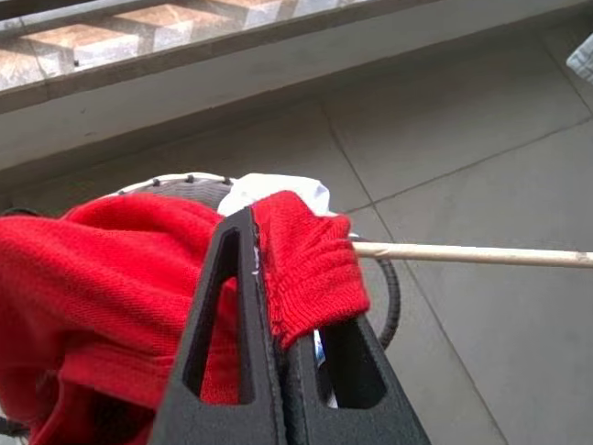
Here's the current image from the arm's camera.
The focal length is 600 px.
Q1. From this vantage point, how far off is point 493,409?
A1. approximately 1.065 metres

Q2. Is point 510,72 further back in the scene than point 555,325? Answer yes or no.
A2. yes

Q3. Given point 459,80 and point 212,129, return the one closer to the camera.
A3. point 212,129

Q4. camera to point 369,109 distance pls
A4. approximately 1.247 metres

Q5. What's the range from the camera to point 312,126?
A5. approximately 1.187 metres

